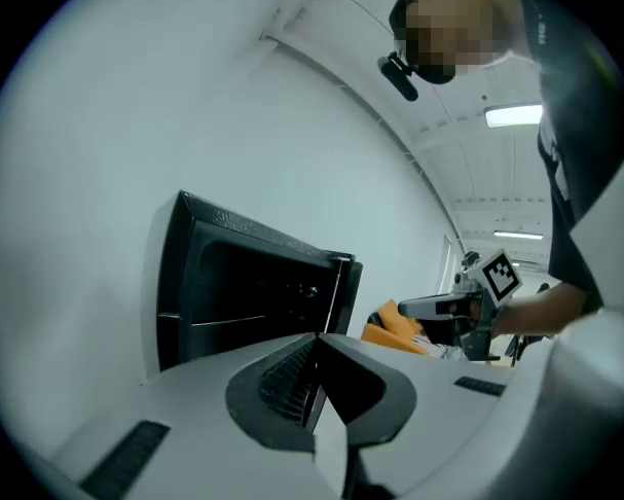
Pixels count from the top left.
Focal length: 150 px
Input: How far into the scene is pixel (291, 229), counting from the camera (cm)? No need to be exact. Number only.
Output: 98
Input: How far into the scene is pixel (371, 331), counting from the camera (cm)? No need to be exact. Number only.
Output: 147
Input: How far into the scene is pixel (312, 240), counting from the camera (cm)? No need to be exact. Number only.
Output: 108
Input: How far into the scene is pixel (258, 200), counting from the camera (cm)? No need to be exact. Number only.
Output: 85
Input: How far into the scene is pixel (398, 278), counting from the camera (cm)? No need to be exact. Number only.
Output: 174
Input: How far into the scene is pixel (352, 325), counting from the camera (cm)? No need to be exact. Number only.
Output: 138
